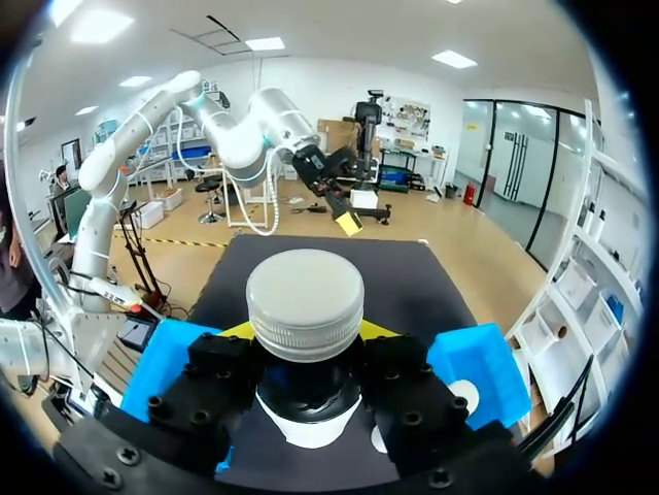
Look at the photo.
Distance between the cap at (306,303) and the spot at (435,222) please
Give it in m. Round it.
3.2
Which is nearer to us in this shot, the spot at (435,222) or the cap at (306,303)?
cap at (306,303)
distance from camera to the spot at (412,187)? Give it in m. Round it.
3.9
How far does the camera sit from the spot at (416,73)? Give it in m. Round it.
3.1
